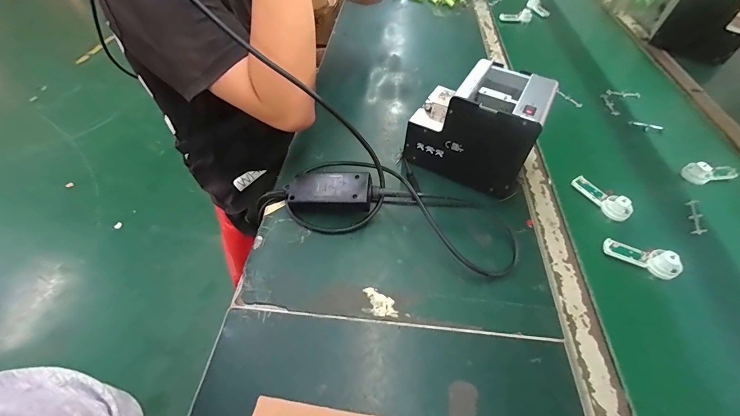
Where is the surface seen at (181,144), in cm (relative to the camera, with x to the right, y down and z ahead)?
(-40.7, -13.7, 73.2)

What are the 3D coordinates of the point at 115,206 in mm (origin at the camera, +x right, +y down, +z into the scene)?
(-1018, -6, 1355)

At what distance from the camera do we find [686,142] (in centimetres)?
71.7

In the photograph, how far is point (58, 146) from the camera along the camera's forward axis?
1562mm

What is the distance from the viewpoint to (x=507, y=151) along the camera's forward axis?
0.480 m

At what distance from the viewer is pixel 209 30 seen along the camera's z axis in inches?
17.37

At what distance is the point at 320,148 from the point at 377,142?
4.20 inches

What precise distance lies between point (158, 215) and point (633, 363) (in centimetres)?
155.7

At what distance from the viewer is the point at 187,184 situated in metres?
1.469

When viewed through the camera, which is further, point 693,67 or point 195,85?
point 693,67

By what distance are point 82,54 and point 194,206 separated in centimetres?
152.6

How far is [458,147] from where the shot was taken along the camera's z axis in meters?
0.514

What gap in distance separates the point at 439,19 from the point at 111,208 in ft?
4.571

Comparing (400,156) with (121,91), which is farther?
(121,91)

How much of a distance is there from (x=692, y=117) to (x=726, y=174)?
0.770ft

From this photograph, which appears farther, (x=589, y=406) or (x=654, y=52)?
(x=654, y=52)

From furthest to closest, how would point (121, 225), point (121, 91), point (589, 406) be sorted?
point (121, 91) → point (121, 225) → point (589, 406)

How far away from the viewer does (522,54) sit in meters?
0.891

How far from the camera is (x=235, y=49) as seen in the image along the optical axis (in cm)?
44.5

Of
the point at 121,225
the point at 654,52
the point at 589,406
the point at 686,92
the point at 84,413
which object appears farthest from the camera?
the point at 121,225

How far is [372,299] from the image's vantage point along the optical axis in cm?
42.2

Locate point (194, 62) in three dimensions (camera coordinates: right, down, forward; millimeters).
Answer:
(-239, -198, 460)

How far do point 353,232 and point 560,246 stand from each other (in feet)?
0.982
